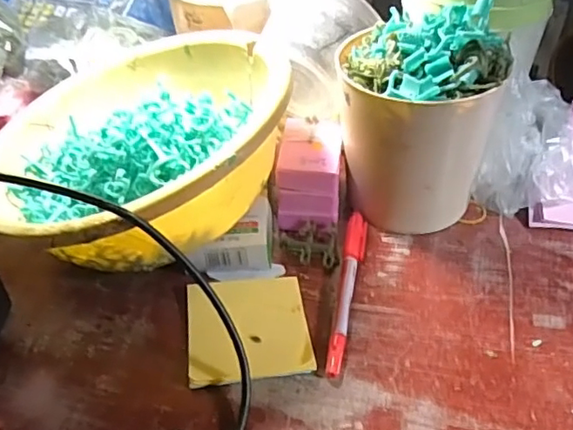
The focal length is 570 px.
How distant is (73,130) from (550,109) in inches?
14.76

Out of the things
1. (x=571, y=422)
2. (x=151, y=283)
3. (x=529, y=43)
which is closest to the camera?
(x=571, y=422)

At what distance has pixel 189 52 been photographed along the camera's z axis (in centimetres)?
45.9

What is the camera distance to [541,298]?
1.224 feet

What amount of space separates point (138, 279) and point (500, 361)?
24.0 centimetres

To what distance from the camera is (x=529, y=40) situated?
431 millimetres

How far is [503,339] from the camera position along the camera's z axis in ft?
1.15

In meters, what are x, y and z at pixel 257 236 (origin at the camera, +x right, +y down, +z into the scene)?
(-0.020, 0.015, 0.390)

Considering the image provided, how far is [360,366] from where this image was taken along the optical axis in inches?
13.31

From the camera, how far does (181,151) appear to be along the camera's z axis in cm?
36.3

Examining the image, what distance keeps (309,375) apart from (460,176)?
182 millimetres

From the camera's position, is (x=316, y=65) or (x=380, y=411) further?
(x=316, y=65)

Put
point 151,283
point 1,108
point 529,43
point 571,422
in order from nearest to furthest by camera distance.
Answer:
point 571,422 < point 151,283 < point 529,43 < point 1,108

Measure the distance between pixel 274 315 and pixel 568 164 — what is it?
24.1 centimetres

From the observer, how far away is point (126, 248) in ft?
1.11

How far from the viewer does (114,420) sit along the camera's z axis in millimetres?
315

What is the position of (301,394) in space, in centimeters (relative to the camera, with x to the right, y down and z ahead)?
(0.9, 10.3, 32.5)

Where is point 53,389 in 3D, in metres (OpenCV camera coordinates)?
(-0.136, 0.102, 0.331)

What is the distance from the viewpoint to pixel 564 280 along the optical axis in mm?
384

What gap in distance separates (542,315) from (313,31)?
25.2 cm

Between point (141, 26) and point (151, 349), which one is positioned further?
point (141, 26)

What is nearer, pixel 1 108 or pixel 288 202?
pixel 288 202

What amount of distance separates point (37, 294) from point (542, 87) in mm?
401
